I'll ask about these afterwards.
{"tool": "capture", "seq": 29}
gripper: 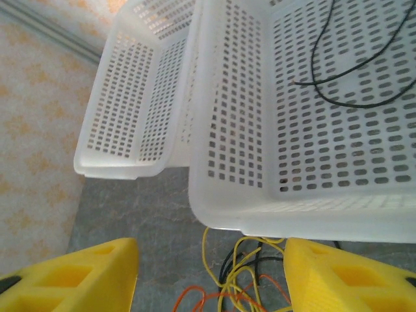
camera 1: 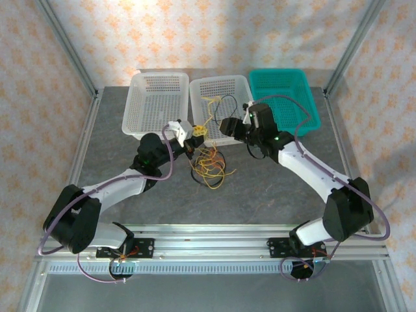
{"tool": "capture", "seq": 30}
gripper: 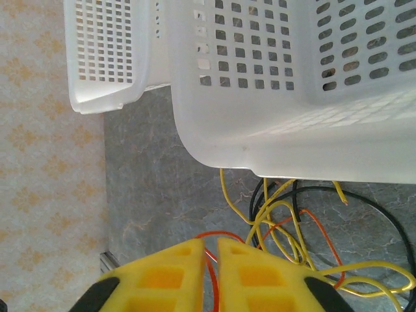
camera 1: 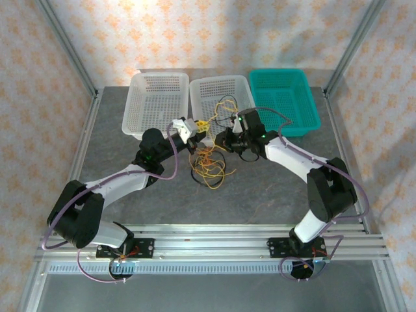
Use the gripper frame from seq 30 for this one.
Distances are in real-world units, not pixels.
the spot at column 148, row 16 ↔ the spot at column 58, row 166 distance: 548 mm
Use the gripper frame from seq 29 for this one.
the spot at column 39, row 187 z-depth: 628 mm
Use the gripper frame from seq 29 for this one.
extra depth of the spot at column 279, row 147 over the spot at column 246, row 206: 45 mm
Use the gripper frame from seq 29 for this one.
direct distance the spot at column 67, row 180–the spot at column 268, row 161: 587 mm
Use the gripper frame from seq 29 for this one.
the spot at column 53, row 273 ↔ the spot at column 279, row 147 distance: 274 mm
